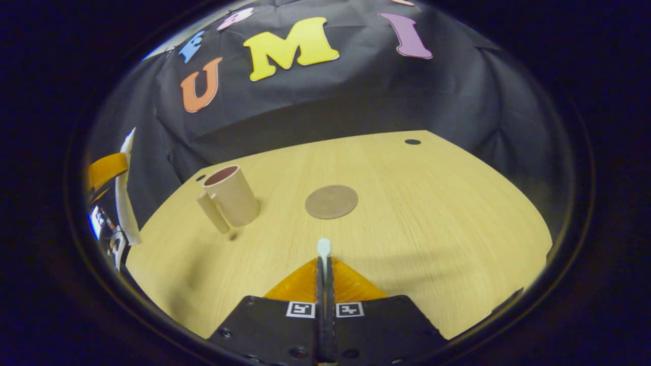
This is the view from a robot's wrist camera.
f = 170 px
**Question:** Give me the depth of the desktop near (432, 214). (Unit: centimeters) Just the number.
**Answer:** 20.5

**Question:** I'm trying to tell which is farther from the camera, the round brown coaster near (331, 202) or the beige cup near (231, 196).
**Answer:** round brown coaster

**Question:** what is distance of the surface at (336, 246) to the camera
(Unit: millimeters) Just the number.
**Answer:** 196

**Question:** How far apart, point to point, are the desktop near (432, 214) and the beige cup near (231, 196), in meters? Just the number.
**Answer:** 0.311

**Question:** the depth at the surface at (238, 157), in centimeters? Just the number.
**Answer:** 65.9

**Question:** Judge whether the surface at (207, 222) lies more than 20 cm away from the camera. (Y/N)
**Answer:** Y

